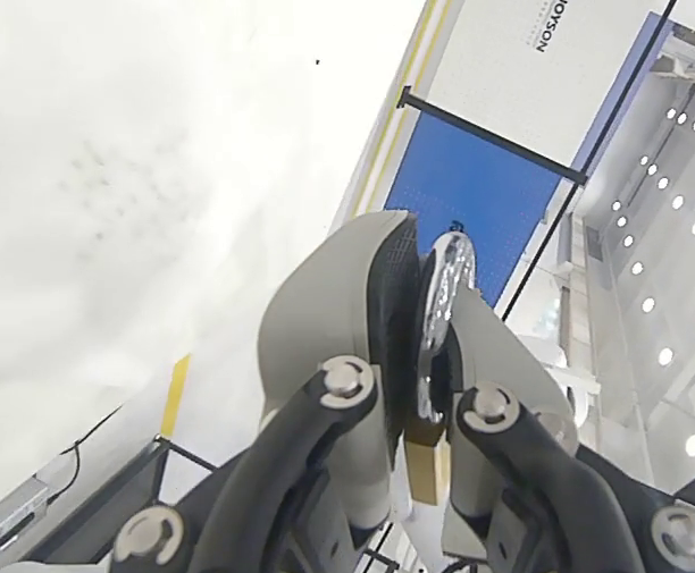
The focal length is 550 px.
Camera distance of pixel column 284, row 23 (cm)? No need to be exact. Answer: Depth: 37 centimetres.
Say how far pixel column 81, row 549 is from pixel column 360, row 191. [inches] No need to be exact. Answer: It comes to 94 inches.
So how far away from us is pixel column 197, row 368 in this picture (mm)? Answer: Roughly 2522 millimetres.
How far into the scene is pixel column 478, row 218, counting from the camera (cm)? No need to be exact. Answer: Close to 339 centimetres.
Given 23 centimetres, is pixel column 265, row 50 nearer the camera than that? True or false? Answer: false
